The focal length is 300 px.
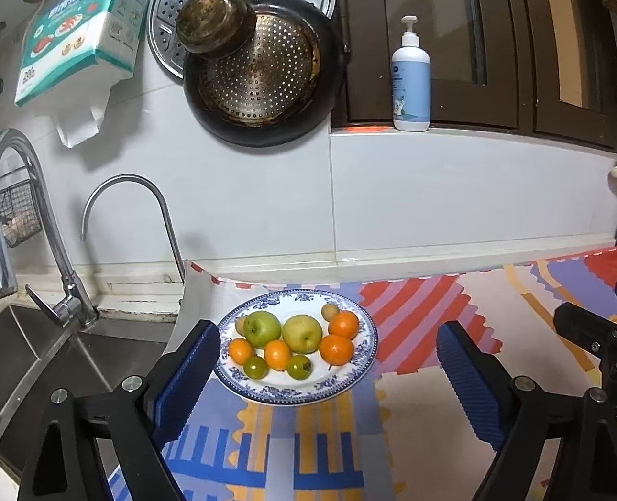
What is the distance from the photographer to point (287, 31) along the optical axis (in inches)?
11.60

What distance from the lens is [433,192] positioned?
0.432 m

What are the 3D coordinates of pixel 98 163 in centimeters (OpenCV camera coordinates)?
(-38.9, -15.4, 42.2)

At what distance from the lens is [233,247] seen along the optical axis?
0.487m

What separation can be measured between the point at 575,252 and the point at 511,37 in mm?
476

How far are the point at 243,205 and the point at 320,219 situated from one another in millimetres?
124

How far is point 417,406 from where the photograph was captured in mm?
268

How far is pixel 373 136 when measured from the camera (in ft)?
1.305

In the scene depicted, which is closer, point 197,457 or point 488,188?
point 197,457

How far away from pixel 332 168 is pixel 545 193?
0.410m

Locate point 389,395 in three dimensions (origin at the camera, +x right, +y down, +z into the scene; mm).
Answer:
(87, 161, 289)

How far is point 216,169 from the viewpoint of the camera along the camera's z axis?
1.403 feet

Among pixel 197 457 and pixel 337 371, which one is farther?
pixel 337 371

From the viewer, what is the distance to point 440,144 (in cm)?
39.6

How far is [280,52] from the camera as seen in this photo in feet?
1.013

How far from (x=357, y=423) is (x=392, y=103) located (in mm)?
466

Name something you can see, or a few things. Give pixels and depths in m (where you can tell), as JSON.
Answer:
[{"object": "tissue pack", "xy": [83, 33]}, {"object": "sink", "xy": [21, 363]}, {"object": "pump bottle", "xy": [411, 81], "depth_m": 0.363}, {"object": "blue-patterned plate", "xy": [364, 361], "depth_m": 0.326}, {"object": "mat", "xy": [427, 310], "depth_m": 0.413}]
